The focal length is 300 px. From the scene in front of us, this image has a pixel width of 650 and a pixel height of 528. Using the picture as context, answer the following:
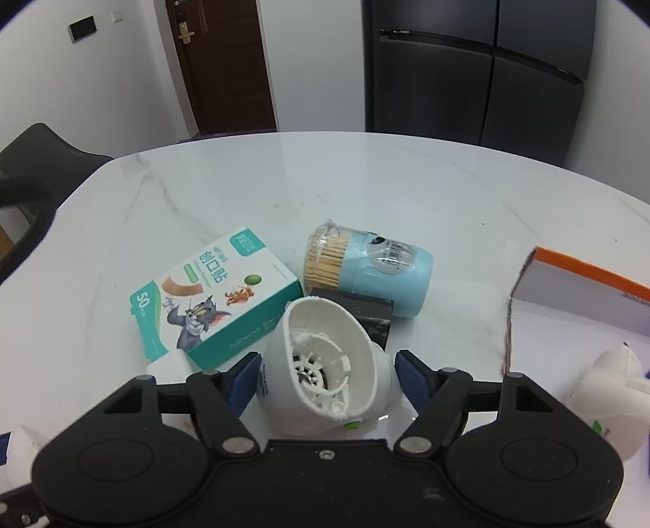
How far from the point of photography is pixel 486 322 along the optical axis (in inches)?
7.14

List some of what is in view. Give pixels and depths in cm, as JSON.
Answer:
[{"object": "orange-rimmed white box", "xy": [585, 276], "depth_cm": 14.6}, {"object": "teal plaster box", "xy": [215, 301], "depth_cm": 16.8}, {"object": "black fridge", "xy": [479, 73], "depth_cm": 76.4}, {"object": "blue toothpick jar", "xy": [370, 276], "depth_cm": 16.0}, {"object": "black adapter", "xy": [366, 315], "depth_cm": 15.2}]

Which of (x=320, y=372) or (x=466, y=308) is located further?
(x=466, y=308)

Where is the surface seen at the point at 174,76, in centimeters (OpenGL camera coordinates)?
(-109.7, 149.5, -159.7)

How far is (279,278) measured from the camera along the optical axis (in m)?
0.176

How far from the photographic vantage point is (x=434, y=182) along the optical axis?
28.2cm

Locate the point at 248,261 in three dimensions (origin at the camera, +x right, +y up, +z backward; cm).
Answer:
(-5.0, 1.5, -18.6)

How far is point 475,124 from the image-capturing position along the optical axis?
927 millimetres

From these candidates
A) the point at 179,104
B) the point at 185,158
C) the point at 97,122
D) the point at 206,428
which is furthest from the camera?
the point at 179,104

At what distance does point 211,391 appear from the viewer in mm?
79

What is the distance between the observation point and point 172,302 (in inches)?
6.67

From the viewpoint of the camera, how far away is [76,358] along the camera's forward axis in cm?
18.1

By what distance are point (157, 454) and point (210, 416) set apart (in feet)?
0.064

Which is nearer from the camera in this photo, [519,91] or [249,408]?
[249,408]

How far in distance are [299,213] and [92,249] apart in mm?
239

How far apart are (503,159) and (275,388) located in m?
0.376

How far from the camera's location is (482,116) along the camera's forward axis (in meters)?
0.894

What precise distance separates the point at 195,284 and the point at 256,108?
2133 millimetres
